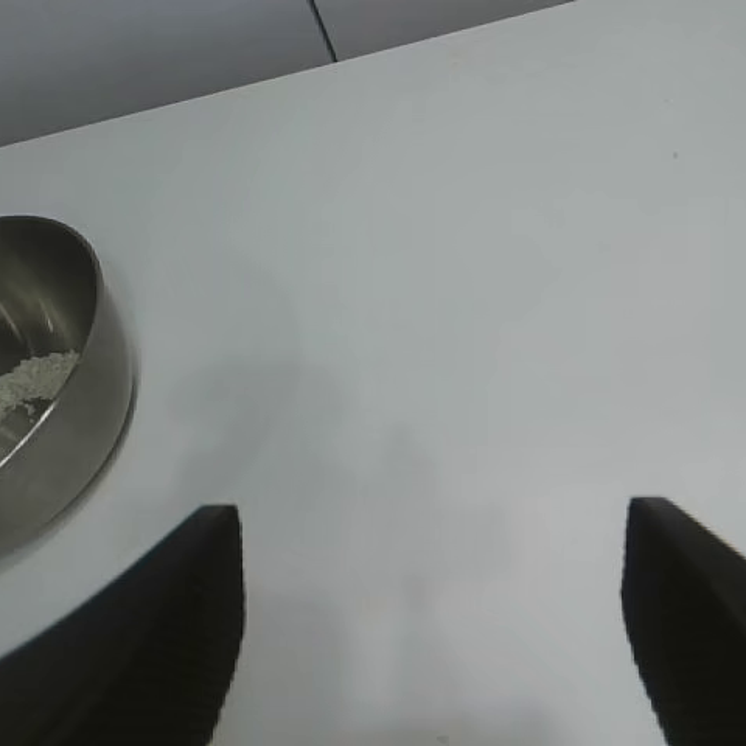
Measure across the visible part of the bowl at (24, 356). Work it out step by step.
True size ≈ 18.4 cm
Edges: (24, 216), (24, 540)
Size in the image = 540 - 216 = 324 px
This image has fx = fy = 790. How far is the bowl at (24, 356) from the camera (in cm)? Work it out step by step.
Distance from the camera = focal length · true size / size in the image = 790 · 18.4 / 324 = 44.9 cm
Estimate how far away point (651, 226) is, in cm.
43.5
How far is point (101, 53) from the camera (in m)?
0.70
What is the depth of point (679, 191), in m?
0.45
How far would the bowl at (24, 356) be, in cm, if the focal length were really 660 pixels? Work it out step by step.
Distance from the camera = focal length · true size / size in the image = 660 · 18.4 / 324 = 37.5 cm
